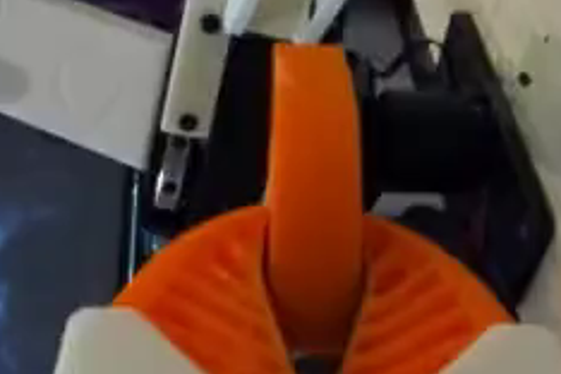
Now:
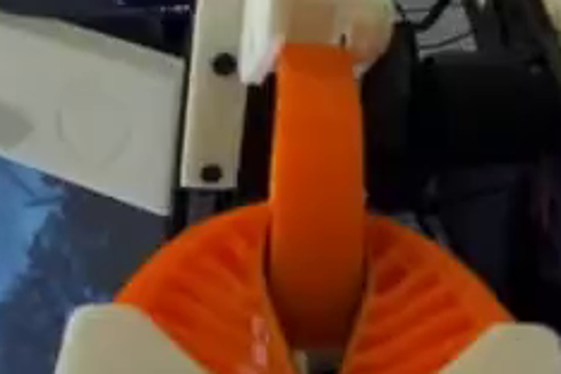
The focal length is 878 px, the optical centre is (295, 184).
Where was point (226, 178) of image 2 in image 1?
[201, 127]
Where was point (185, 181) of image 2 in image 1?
[163, 131]
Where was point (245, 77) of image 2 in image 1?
[228, 29]
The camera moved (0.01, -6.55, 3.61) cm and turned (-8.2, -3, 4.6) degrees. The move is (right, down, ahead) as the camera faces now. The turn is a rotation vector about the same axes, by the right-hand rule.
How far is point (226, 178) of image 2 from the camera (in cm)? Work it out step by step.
Match in image 1: (201, 127)
Lens distortion: small
Without the rotation = (201, 127) rotated by (8.2, 3, -4.6) degrees = (237, 5)
Shift in y = 5 - 178 = -173 px
Pixels from centre = 5 - 184 = -179 px
Depth = (focal length * move down - pixels from centre * move ahead) / shift = (878 * (-6.55) - (-179) * 3.61) / (-173) = (-5750.9 - (-646.19)) / (-173) = -5104.71 / (-173) = 29.5 cm
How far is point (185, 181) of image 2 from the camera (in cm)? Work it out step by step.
Match in image 1: (163, 131)
Lens distortion: small
Without the rotation = (163, 131) rotated by (8.2, 3, -4.6) degrees = (199, 13)
Shift in y = 13 - 181 = -168 px
Pixels from centre = 13 - 184 = -171 px
Depth = (focal length * move down - pixels from centre * move ahead) / shift = (878 * (-6.55) - (-171) * 3.61) / (-168) = (-5750.9 - (-617.31)) / (-168) = -5133.59 / (-168) = 30.6 cm
